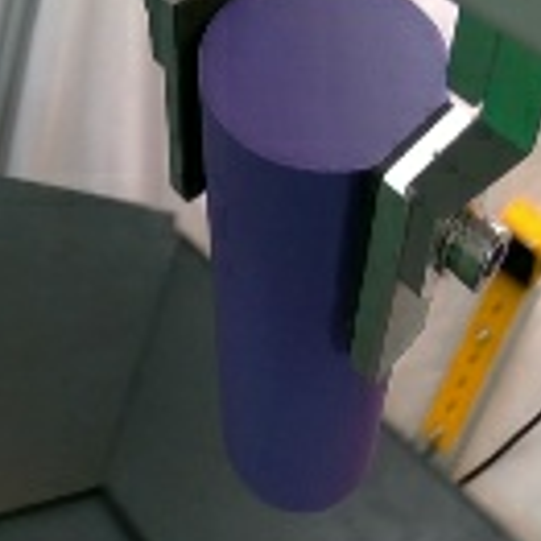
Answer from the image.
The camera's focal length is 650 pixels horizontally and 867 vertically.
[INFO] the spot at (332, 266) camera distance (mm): 128
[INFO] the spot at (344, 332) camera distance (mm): 141
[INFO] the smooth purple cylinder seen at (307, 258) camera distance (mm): 126
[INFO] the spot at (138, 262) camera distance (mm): 641
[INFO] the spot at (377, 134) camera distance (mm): 123
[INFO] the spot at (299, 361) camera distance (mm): 143
